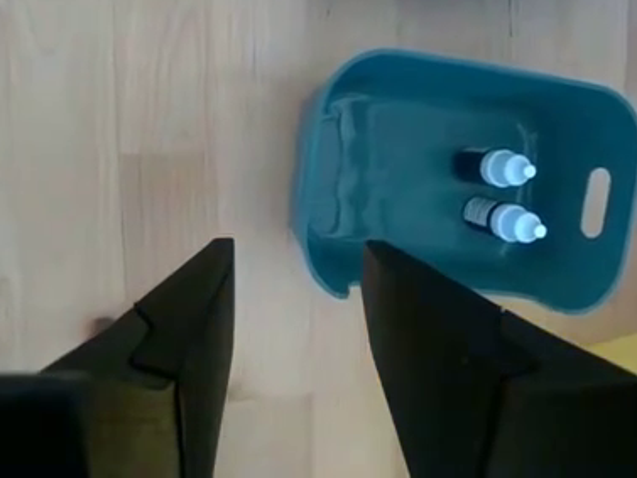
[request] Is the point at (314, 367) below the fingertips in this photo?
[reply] Yes.
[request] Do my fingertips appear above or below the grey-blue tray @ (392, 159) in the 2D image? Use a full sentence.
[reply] In the 2D image, the fingertips are below the grey-blue tray @ (392, 159).
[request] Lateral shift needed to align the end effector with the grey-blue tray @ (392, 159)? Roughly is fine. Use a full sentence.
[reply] To line the gripper up with the grey-blue tray @ (392, 159), it needs to move 6 cm to the right.
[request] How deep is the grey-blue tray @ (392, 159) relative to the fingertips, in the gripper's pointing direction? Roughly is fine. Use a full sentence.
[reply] The gripper's remaining advance to be level with the grey-blue tray @ (392, 159) is 17 cm.
